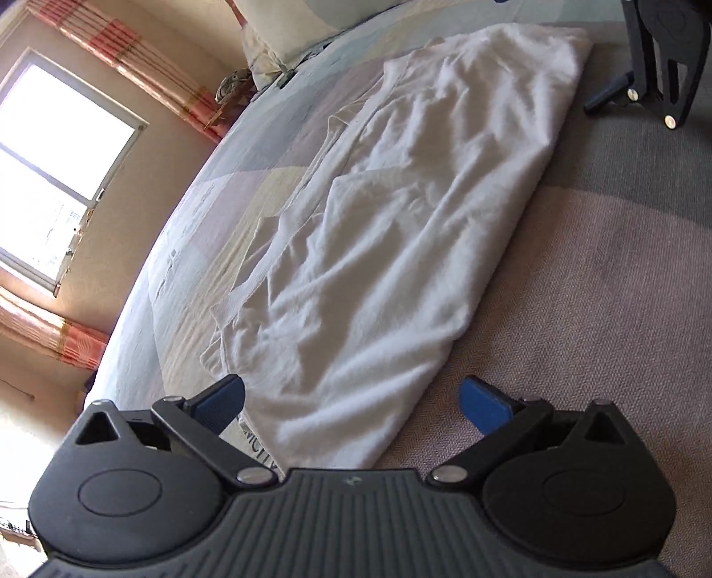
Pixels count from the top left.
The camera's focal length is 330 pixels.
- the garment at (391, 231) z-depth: 22 cm.
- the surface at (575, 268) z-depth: 13 cm.
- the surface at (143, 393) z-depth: 47 cm.
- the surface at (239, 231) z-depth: 45 cm.
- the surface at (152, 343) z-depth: 53 cm.
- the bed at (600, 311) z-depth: 11 cm.
